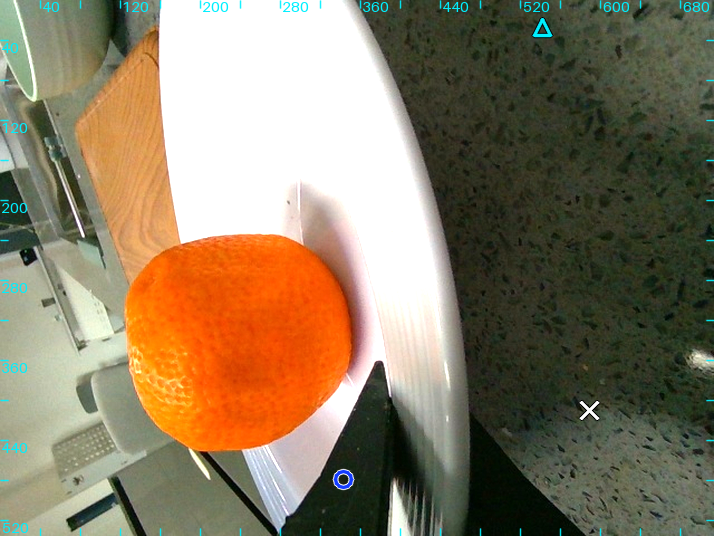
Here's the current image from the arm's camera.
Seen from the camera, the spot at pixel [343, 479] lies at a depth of 6.6 centimeters.
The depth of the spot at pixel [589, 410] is 10.7 centimeters.
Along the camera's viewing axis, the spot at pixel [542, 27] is 8.8 centimeters out.
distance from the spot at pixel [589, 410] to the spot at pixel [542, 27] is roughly 8.7 centimeters
